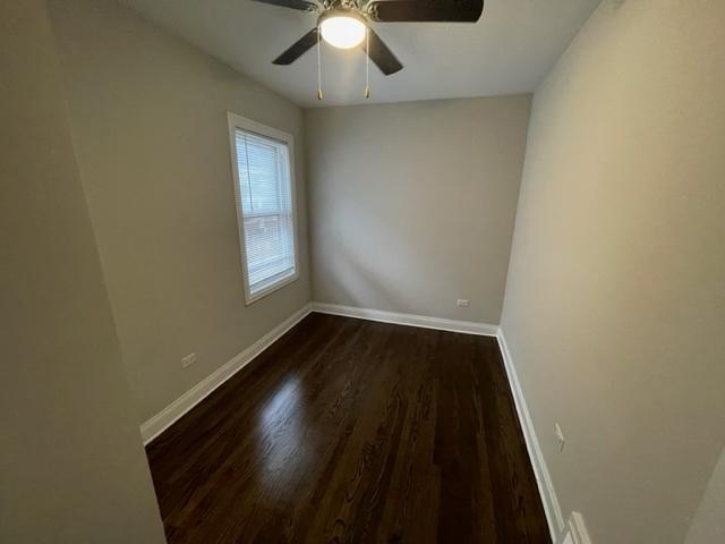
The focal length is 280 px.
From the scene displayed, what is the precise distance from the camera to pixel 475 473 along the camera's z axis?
5.24ft

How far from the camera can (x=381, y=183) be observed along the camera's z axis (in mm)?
3139

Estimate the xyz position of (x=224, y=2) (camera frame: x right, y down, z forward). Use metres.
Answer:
(-0.72, -1.40, 1.46)

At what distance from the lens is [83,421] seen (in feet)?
2.18

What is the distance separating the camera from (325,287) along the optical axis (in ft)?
12.1

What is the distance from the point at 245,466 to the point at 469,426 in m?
1.45

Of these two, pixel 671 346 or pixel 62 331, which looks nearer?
pixel 62 331

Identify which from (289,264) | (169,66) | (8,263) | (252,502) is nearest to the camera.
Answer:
(8,263)

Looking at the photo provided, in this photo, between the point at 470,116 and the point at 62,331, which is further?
the point at 470,116

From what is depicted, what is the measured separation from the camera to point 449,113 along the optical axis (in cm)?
278

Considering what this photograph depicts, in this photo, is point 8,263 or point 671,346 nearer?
point 8,263

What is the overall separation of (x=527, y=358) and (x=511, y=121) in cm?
215

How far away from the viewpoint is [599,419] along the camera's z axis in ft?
3.39

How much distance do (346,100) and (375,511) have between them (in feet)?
10.9

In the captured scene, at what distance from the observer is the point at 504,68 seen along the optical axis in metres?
2.09

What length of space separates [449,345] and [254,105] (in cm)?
295

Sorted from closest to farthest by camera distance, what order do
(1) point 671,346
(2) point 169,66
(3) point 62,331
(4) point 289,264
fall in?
(3) point 62,331 < (1) point 671,346 < (2) point 169,66 < (4) point 289,264

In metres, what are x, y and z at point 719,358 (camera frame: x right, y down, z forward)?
(0.77, 0.19, 0.60)

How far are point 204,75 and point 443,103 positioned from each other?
2.10 m

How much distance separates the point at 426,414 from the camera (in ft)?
6.64

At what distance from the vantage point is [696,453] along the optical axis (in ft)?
2.07

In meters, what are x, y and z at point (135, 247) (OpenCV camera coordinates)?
(-1.31, -0.14, 1.62)

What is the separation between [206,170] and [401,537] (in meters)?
2.47
